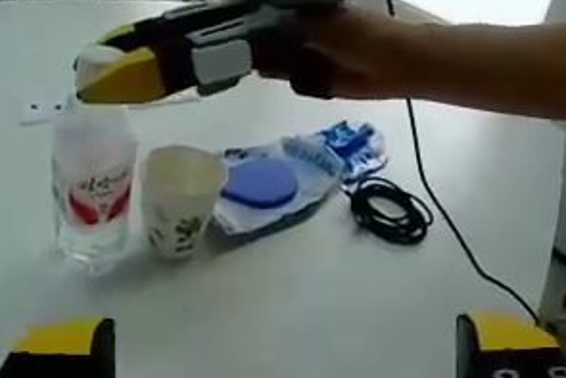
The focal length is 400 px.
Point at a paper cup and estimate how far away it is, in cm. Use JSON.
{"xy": [183, 177], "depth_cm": 31.8}
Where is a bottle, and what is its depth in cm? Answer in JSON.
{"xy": [93, 137], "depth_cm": 23.1}
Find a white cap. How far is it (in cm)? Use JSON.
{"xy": [96, 60], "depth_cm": 20.9}
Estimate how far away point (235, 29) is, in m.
0.216
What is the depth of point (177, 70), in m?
0.203
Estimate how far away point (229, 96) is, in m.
0.665
